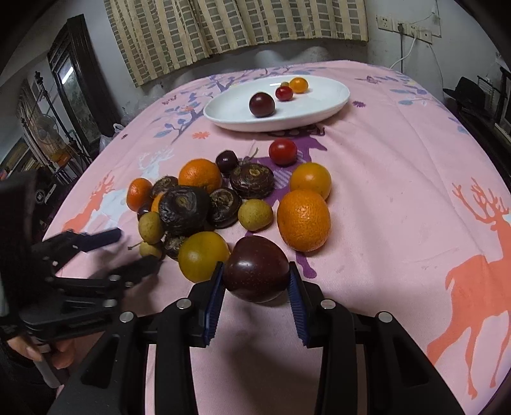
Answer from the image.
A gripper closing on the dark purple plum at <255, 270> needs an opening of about 3.8 cm.
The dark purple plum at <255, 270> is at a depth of 10.0 cm.
